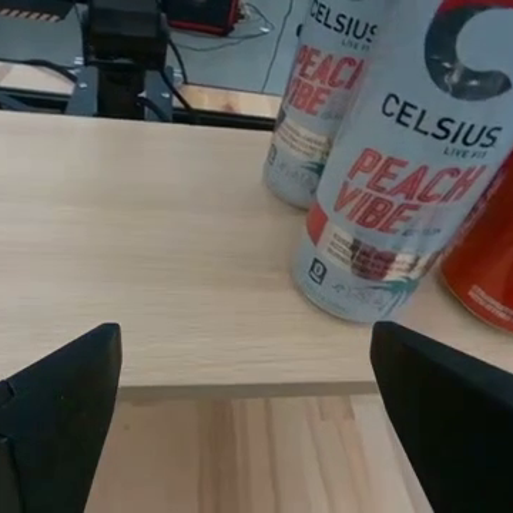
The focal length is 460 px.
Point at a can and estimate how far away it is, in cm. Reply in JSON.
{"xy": [470, 57], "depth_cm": 12.3}
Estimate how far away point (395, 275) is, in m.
0.18
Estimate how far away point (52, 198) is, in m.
0.23
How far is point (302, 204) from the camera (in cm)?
25.8
